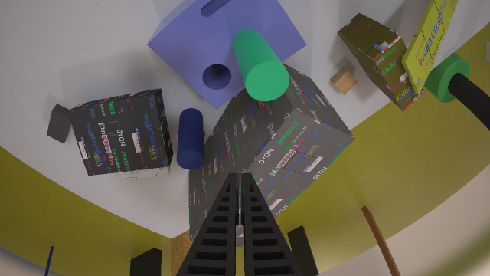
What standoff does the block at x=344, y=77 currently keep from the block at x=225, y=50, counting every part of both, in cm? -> 10
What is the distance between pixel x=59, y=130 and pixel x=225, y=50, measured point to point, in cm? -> 25
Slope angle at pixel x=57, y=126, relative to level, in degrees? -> 0
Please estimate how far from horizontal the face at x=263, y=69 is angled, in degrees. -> 0
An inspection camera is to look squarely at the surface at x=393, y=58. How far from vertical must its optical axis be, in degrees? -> 0
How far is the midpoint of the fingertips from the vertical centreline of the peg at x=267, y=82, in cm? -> 3
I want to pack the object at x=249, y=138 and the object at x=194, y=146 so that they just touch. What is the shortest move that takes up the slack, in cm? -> 2
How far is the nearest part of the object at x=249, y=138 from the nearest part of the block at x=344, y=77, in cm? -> 3
